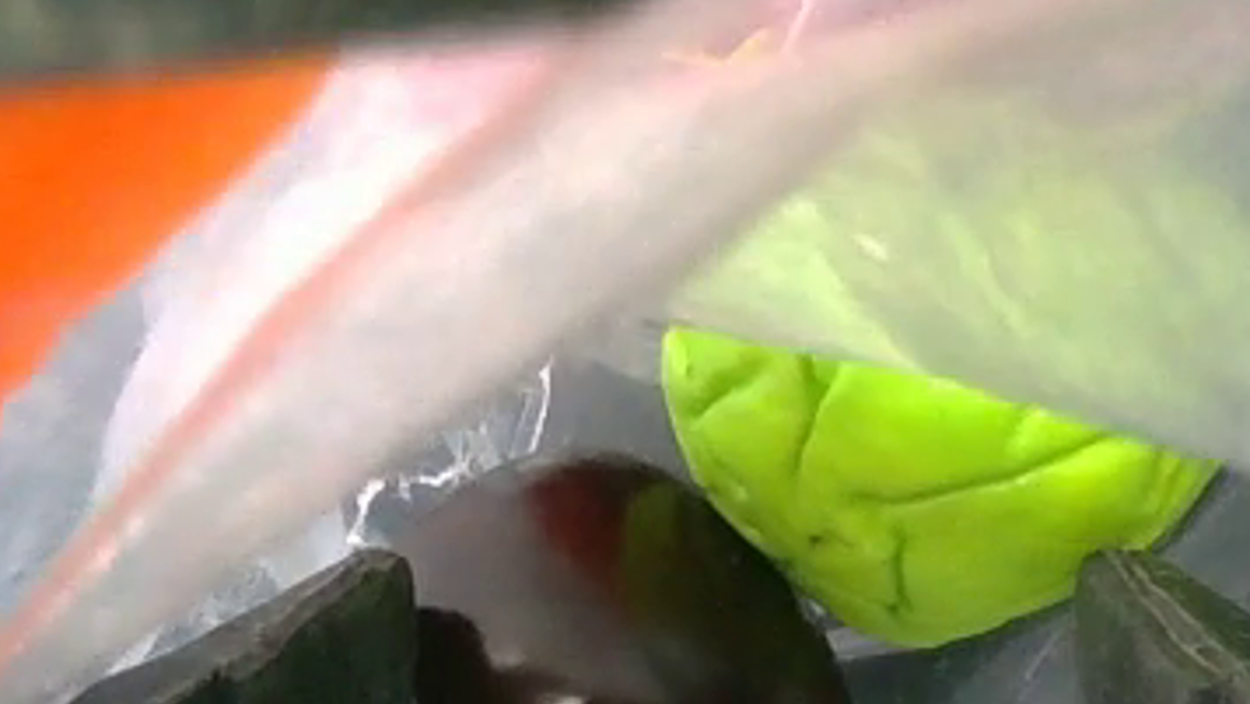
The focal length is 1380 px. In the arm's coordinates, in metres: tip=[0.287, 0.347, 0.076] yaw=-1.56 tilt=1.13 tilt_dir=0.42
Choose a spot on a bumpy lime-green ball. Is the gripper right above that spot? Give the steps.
Bumpy lime-green ball: at (936, 509)
Spot straight below the gripper: (822, 570)
Gap right in the picture ≈ 0.014 m
Gap up in the picture ≈ 0.007 m
Picture right, in the arm's axes = (cos(yaw), sin(yaw)) = (cos(-1.56), sin(-1.56)) = (0.011, -1.000)
Picture up, in the arm's axes = (-sin(yaw), cos(yaw)) = (1.000, 0.011)
Move = gap right × picture right + gap up × picture up = 0.014 × (0.011, -1.000) + 0.007 × (1.000, 0.011) = (0.007, -0.014) m
Target = tip + move = (0.287, 0.347) + (0.007, -0.014) = (0.294, 0.333) m
Length of the move = √(0.007² + (-0.014)²) = 0.016 m
Lined up (within 0.02 m)? 0.016 < 0.02, so yes
